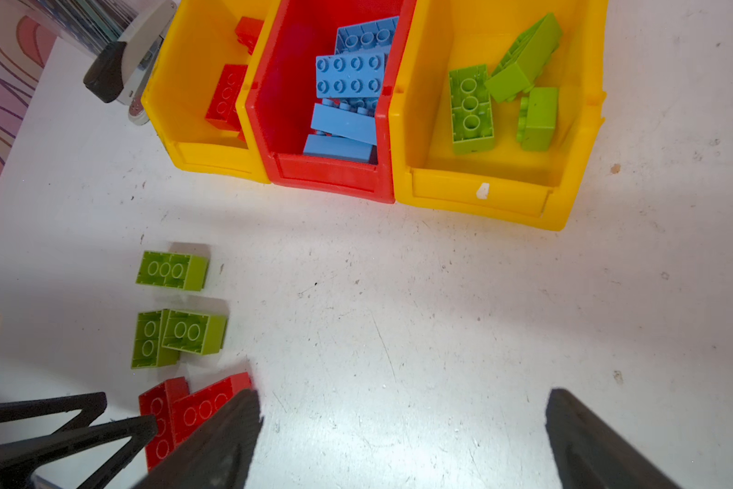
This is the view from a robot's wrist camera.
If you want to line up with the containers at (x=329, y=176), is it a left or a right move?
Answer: For the containers at (x=329, y=176), it's left.
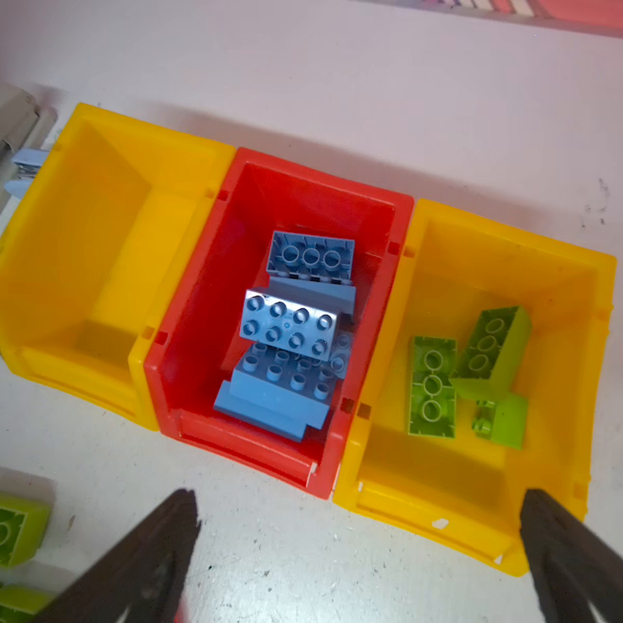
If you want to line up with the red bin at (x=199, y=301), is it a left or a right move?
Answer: For the red bin at (x=199, y=301), it's left.
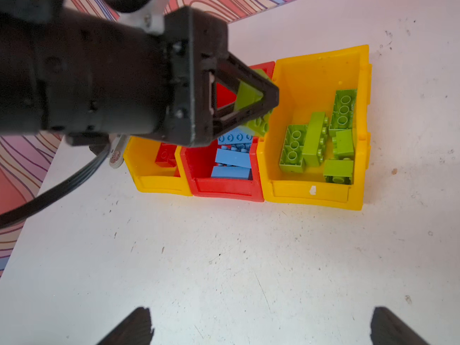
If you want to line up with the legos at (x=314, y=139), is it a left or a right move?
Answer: For the legos at (x=314, y=139), it's right.
